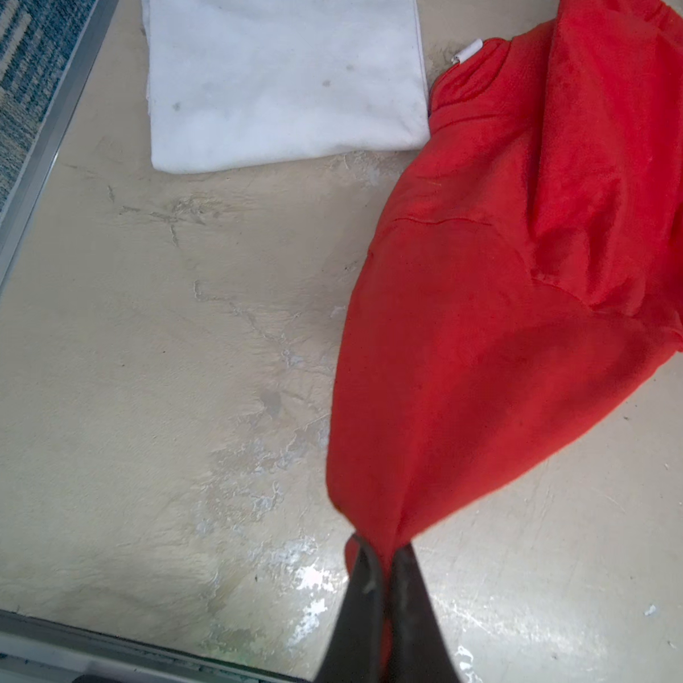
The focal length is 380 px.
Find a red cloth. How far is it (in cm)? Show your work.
Position in the image: (616, 212)
Opposite edges: (487, 41), (634, 389)
Size in the image = √((634 − 487)² + (389 − 41)²) = 378 px
Real size ≈ 28.1 cm
Depth = focal length × real size / size in the image = 380 × 28.1 / 378 = 28.2 cm
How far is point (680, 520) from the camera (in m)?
0.280
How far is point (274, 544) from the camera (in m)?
0.267
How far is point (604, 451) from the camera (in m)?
0.287
